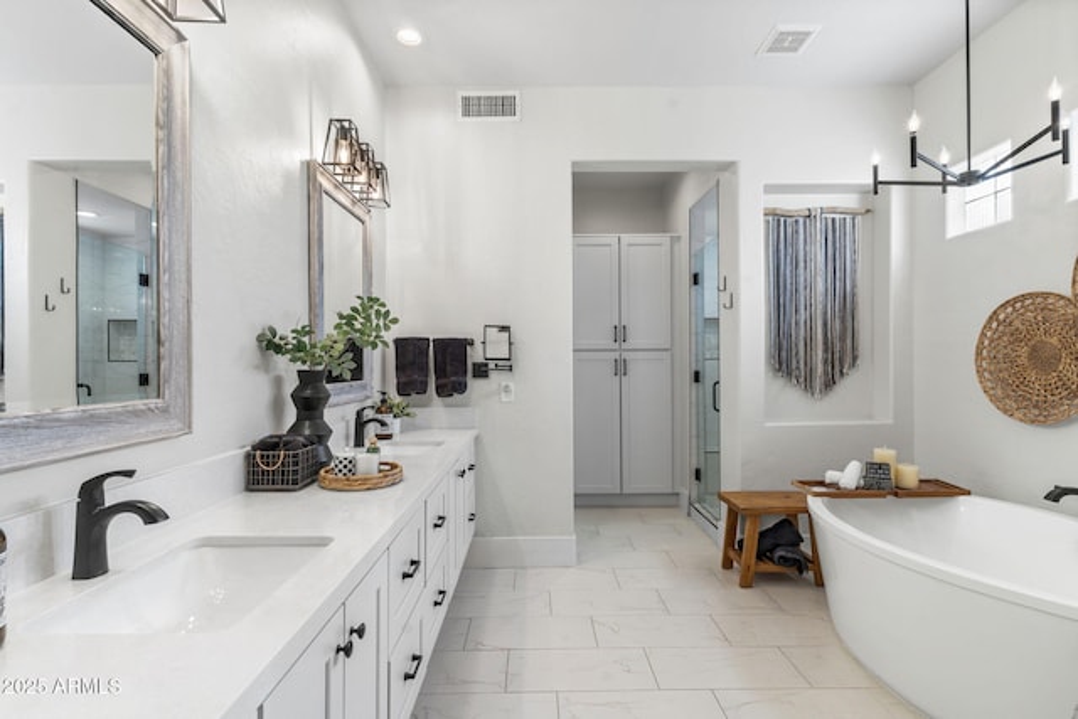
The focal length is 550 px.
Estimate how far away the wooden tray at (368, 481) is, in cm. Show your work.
Edges: (317, 481), (404, 473)
True size ≈ 26.5 cm
Size in pixels = √((404 - 317)² + (481 - 473)²) = 87 px
Depth = focal length · true size / size in pixels = 550 · 26.5 / 87 = 167.5 cm
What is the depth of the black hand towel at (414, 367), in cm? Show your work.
Edges: (411, 337), (411, 396)
True size ≈ 34.8 cm
Size in pixels = 396 - 337 = 59 px
Depth = focal length · true size / size in pixels = 550 · 34.8 / 59 = 324.4 cm
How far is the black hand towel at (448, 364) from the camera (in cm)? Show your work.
Edges: (450, 337), (450, 397)
True size ≈ 35.5 cm
Size in pixels = 397 - 337 = 60 px
Depth = focal length · true size / size in pixels = 550 · 35.5 / 60 = 325.4 cm
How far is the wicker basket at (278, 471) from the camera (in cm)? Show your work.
Edges: (245, 470), (321, 467)
True size ≈ 23.1 cm
Size in pixels = √((321 - 245)² + (470 - 467)²) = 76 px
Depth = focal length · true size / size in pixels = 550 · 23.1 / 76 = 167.2 cm
